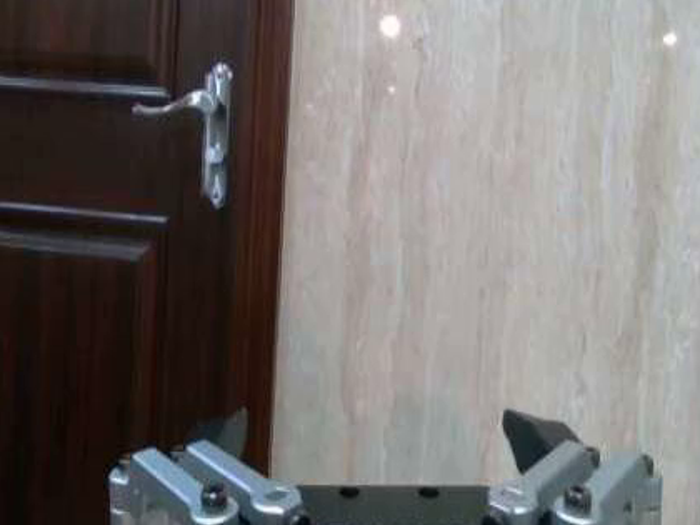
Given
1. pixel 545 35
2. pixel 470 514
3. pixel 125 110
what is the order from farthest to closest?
pixel 125 110 → pixel 545 35 → pixel 470 514

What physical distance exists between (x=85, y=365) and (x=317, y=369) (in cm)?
36.5

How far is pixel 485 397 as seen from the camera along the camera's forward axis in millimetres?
636

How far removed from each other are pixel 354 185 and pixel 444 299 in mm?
146

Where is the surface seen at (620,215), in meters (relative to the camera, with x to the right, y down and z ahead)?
(0.314, -0.041, 0.619)

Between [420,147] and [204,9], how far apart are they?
0.348 meters

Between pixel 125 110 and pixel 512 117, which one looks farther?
pixel 125 110

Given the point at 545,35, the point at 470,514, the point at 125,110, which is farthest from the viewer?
the point at 125,110

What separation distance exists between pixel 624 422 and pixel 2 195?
86.4 cm

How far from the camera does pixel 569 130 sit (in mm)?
620

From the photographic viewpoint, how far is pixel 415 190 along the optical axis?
63.4cm

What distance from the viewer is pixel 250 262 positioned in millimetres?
631

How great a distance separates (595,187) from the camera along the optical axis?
0.620m

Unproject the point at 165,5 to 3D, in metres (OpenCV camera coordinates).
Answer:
(-0.258, -0.271, 0.747)

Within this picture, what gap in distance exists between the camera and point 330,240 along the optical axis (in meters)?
0.643

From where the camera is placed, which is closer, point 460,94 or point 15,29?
point 460,94

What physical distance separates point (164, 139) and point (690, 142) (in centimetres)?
66.8

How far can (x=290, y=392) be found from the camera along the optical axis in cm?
65.2

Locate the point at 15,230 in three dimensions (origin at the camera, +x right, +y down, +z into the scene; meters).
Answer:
(-0.484, -0.035, 0.776)

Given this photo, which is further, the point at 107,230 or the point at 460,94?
the point at 107,230

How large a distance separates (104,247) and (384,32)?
1.494 feet

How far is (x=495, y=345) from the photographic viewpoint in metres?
0.634

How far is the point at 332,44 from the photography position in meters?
0.634
